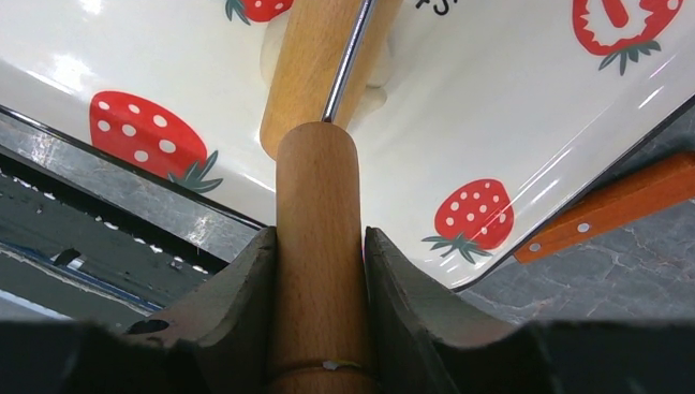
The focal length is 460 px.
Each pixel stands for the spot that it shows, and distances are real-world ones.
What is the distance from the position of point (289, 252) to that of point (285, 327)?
2.1 centimetres

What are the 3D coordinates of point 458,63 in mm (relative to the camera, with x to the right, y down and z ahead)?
(55, -66, 229)

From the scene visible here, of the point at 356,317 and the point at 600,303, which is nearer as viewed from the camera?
the point at 356,317

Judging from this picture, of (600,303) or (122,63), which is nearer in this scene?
(122,63)

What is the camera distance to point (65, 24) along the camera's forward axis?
21.6cm

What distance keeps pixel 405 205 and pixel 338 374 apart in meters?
0.188

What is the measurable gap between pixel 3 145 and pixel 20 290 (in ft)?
0.438

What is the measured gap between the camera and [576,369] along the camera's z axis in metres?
0.033

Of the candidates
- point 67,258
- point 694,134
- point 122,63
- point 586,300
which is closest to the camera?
point 122,63

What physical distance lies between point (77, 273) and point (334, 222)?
281 mm

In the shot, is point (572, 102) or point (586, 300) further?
point (586, 300)

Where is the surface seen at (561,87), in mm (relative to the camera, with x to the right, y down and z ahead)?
(108, -56, 237)

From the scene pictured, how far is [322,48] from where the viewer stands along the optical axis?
0.566ft

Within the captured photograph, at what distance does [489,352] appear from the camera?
0.137 feet

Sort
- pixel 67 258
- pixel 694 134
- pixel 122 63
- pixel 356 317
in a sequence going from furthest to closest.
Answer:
pixel 67 258 → pixel 694 134 → pixel 122 63 → pixel 356 317

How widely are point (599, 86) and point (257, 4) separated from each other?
6.83 inches

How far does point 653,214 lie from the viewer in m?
0.293

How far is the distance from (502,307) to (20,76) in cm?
34.2

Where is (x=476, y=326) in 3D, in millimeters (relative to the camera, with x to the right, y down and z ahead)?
(20, 20, 73)

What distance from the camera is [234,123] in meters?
0.250

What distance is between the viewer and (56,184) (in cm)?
28.3

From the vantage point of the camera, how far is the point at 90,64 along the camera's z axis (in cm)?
23.0

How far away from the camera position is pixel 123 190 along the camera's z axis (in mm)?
286
